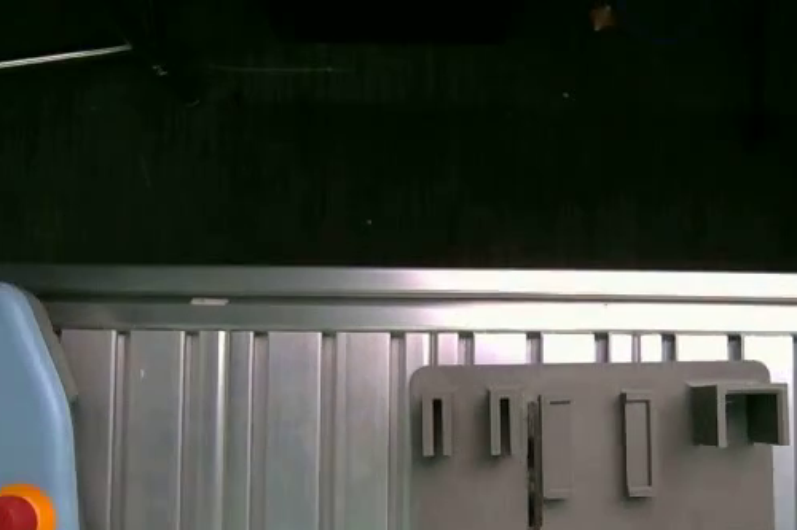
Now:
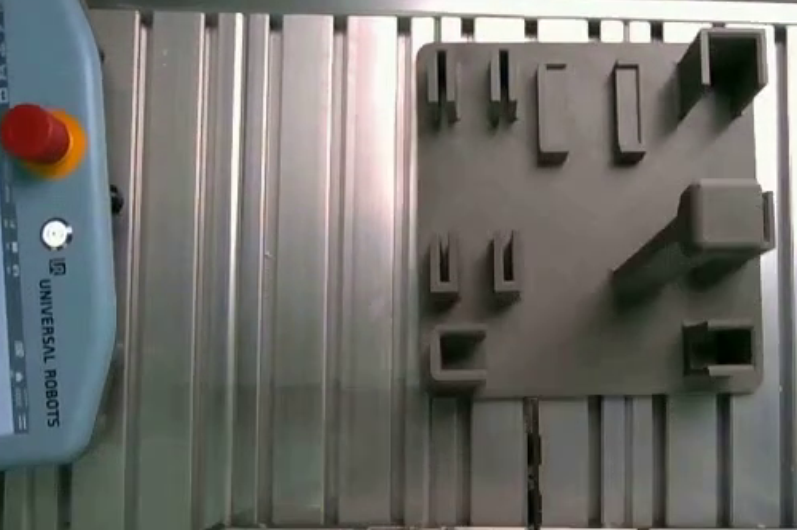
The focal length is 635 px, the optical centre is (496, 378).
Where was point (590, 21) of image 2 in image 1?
[597, 333]
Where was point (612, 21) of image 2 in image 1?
[621, 334]
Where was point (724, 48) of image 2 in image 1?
[742, 395]
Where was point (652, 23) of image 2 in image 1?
[664, 334]
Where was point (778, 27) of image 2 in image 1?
out of view
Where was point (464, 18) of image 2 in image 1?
[462, 333]
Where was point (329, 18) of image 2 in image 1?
[317, 334]
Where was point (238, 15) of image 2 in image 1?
[220, 332]
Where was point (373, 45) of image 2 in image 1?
[364, 361]
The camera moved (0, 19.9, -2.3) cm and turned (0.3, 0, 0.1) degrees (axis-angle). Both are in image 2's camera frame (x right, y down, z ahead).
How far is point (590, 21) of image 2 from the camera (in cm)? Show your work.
Same point in image 1: (597, 333)
Lens distortion: small
Corrected for the turn = (597, 333) rotated by (-0.3, 0, -0.1) degrees = (597, 336)
Disparity in y = 336 − 21 = 315 px
Pixels from centre = 336 − 378 = -42 px
Depth = (focal length × move down − pixels from centre × move ahead) / disparity = (635 × 19.9 − (-42) × (-2.3)) / 315 = (12636.5 − 96.6) / 315 = 12539.9 / 315 = 39.8 cm
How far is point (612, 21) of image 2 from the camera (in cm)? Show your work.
Same point in image 1: (621, 334)
Lens distortion: small
Corrected for the turn = (621, 334) rotated by (-0.3, 0, -0.1) degrees = (621, 337)
Disparity in y = 337 − 21 = 316 px
Pixels from centre = 337 − 378 = -41 px
Depth = (focal length × move down − pixels from centre × move ahead) / disparity = (635 × 19.9 − (-41) × (-2.3)) / 316 = (12636.5 − 94.3) / 316 = 12542.2 / 316 = 39.7 cm
